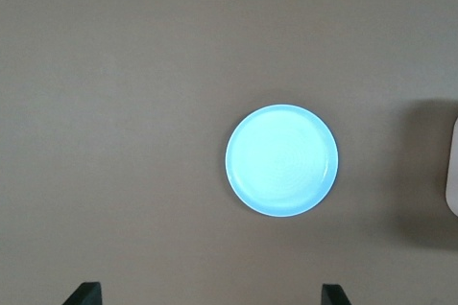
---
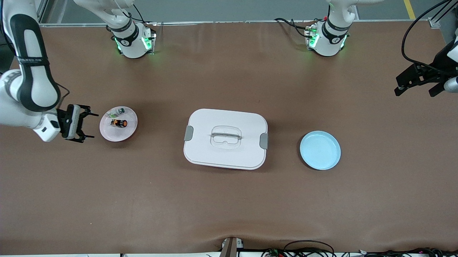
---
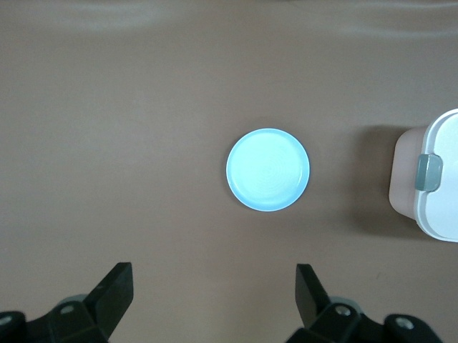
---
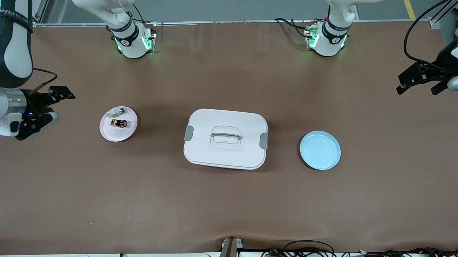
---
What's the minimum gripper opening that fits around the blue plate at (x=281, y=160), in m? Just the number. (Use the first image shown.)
0.188
